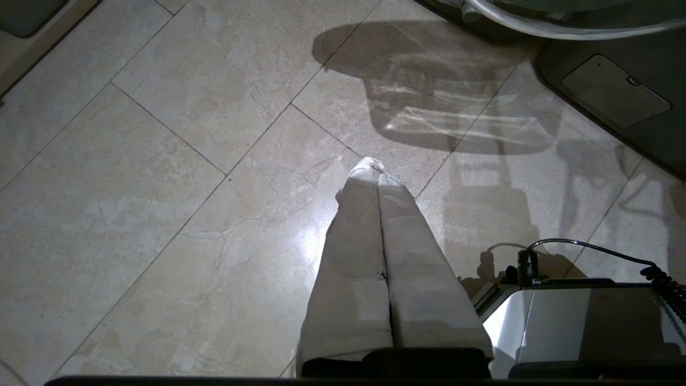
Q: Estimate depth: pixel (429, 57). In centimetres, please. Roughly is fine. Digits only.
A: 79
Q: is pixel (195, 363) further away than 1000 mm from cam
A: No.
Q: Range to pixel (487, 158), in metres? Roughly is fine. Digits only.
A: 0.76
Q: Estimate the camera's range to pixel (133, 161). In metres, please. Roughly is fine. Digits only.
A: 0.71
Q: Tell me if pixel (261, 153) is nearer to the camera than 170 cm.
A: Yes.
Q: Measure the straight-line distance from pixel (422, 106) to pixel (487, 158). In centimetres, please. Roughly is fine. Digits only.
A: 18
